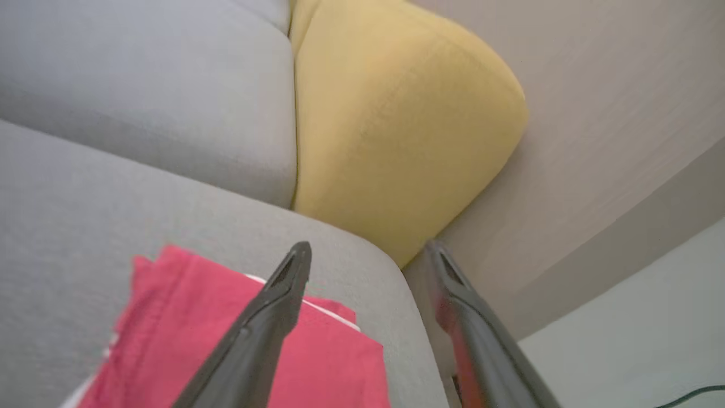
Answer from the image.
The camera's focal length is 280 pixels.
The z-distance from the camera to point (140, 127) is 40.9cm.
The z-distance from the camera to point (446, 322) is 8.3cm.
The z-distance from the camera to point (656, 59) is 37.1cm.
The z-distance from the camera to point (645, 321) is 40.0cm.
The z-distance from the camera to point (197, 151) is 44.5cm.
